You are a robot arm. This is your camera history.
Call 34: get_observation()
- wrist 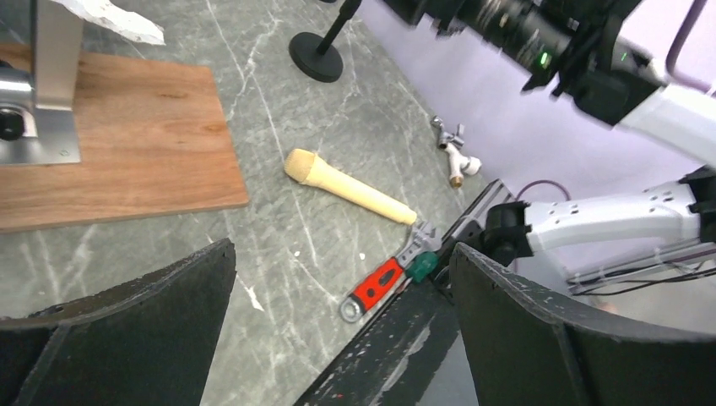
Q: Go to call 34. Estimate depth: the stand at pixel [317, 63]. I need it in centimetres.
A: 67.0 cm
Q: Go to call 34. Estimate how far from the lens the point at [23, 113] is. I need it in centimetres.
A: 33.3 cm
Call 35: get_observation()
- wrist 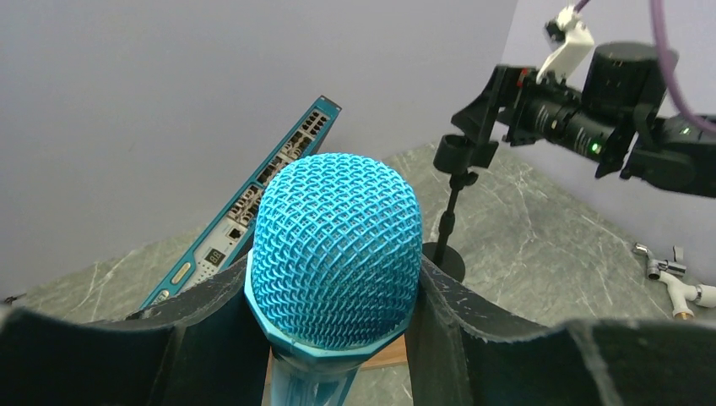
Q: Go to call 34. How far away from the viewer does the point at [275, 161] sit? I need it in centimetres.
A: 53.9 cm
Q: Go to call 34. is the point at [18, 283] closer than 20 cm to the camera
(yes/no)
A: no
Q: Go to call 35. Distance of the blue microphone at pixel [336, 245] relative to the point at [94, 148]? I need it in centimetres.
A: 68.0 cm
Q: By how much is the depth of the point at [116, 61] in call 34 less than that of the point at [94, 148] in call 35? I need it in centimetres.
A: 14.3 cm
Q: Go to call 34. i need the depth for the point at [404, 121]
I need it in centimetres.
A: 76.4 cm
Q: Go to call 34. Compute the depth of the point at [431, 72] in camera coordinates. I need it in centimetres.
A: 84.8 cm
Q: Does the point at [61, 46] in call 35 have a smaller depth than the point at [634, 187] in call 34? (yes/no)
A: yes
